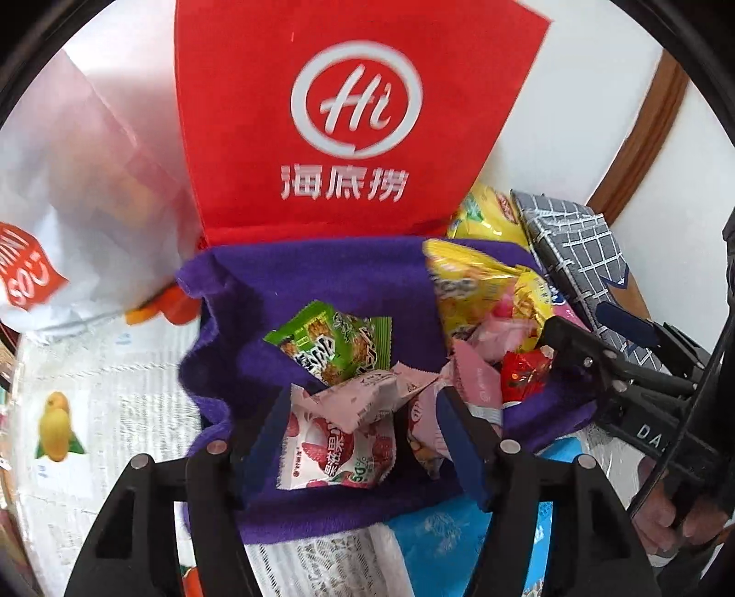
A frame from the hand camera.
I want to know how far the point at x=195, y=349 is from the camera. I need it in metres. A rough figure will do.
Depth: 0.14 m.
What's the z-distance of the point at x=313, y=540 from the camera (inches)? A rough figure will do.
Estimated at 5 in.
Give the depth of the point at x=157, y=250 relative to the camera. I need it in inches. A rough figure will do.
7 in from the camera.
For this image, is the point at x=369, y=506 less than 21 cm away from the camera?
Yes.
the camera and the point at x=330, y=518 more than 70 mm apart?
Yes.
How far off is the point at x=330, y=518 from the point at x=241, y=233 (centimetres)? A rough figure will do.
approx 21 cm
